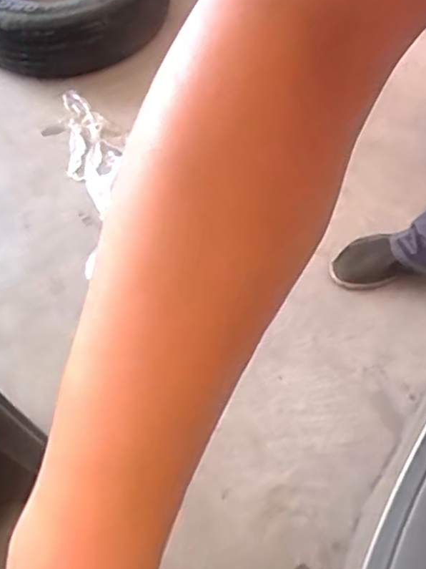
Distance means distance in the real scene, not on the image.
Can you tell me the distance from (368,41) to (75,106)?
4.231 feet

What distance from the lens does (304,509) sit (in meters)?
0.99

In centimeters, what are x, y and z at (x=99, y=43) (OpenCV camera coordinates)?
(-27.3, -58.2, 133.7)

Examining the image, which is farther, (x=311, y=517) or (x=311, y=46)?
(x=311, y=517)

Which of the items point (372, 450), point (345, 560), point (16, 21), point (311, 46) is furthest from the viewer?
point (16, 21)

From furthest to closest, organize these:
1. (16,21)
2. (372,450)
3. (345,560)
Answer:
1. (16,21)
2. (372,450)
3. (345,560)

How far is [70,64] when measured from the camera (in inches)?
53.87

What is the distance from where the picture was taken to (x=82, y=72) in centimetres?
142.2

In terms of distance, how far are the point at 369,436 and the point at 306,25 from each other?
3.050ft

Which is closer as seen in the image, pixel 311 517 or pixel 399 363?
pixel 311 517

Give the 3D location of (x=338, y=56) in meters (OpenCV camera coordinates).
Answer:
(0.048, -0.087, 0.209)

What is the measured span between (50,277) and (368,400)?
0.67 m

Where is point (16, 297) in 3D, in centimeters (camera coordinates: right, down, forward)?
(-39.0, 2.2, 116.6)

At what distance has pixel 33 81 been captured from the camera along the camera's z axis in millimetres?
1431

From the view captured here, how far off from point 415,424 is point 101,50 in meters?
1.09

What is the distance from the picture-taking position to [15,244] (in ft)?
4.06

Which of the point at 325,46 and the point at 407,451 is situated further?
the point at 407,451

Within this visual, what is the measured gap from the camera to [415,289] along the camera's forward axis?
1.13 metres

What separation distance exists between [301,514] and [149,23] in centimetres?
118.0

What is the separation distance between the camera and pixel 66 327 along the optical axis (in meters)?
1.12

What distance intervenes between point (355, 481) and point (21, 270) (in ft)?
2.52

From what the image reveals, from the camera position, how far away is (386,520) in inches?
34.21

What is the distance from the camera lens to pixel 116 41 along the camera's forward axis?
4.500 feet
